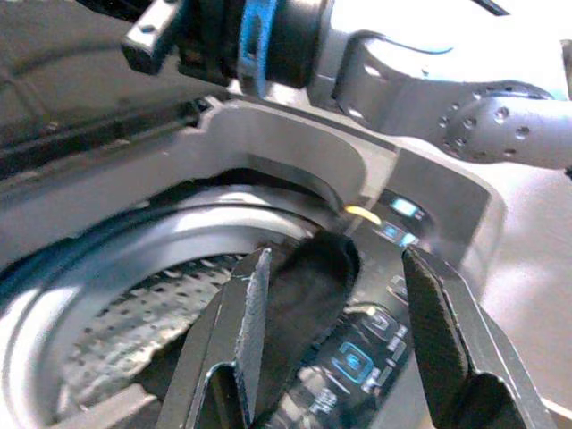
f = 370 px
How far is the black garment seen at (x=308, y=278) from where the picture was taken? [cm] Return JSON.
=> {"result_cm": 24.2}
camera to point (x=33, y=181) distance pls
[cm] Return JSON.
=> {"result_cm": 35.2}
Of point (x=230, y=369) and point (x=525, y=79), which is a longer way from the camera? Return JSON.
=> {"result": "point (x=525, y=79)"}
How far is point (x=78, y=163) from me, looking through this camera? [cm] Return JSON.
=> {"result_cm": 37.8}
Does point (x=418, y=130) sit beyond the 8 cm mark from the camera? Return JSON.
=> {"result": true}
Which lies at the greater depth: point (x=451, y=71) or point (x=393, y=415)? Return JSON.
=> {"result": "point (x=393, y=415)"}
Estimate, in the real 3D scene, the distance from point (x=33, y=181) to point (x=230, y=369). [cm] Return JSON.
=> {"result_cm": 37.4}
